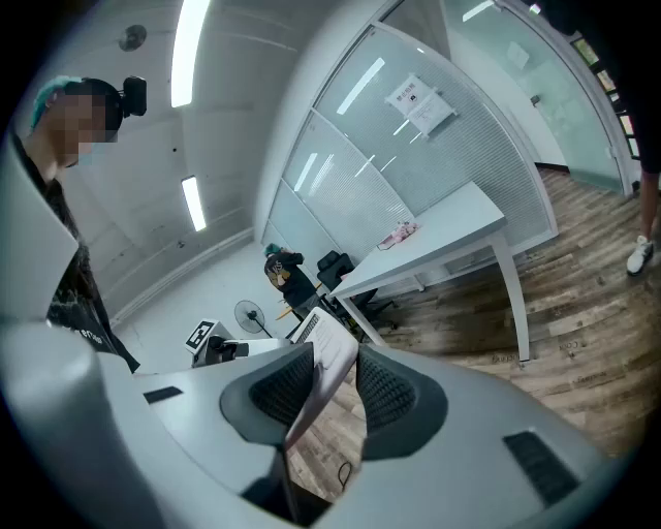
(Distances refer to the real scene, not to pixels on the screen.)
The vector from the spot at <333, 261> to the spot at <436, 338> has a length of 1.59 meters.
Measured point to point, the spot at <394, 274> and the spot at <323, 155> are 1.72 meters apart.
In this photo, of the spot at <270, 209> and the spot at <333, 261>, the more distant one is the spot at <270, 209>.
By my estimate, the spot at <436, 338> is 1.01 meters from the camera.
Along the camera's viewing axis, the spot at <210, 168> is 2.28 meters out.
In camera coordinates, the spot at <323, 155> has a depth of 1.64 meters.
